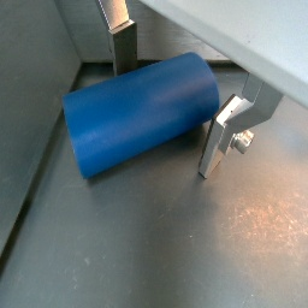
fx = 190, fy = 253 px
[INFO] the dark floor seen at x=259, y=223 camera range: 11.2 cm
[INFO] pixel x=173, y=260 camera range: 10.2 cm
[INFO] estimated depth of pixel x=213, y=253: 10.3 cm
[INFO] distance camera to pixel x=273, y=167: 13.2 cm
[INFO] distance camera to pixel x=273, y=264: 10.0 cm
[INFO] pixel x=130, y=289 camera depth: 9.5 cm
